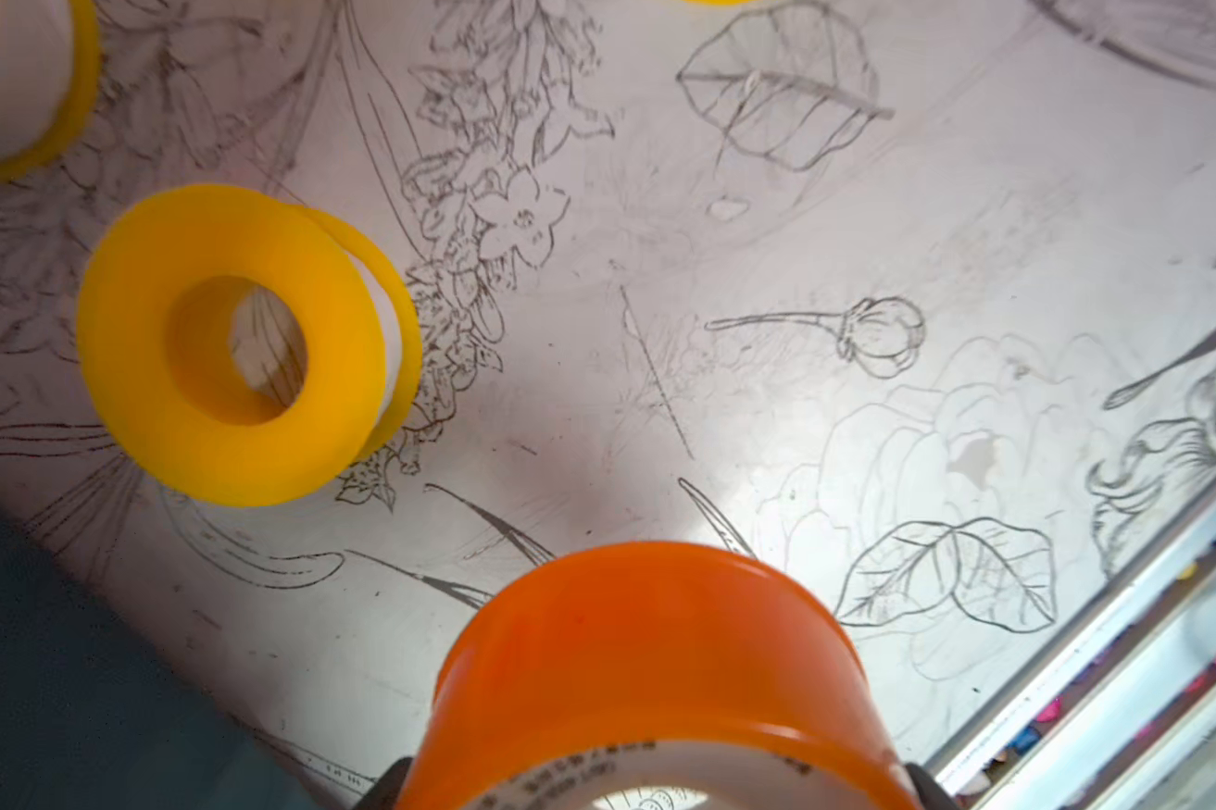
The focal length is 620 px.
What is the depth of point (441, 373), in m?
0.148
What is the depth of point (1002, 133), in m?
0.150
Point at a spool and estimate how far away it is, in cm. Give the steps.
Pixel: (204, 243)
Opposite edges: (200, 498), (289, 205)
Apparent span = √((289 − 200)² + (498 − 205)²) = 306 px
True span ≈ 5.7 cm
Depth = focal length × true span ÷ apparent span = 620 × 5.7 ÷ 306 = 11.5 cm
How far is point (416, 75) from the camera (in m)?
0.136
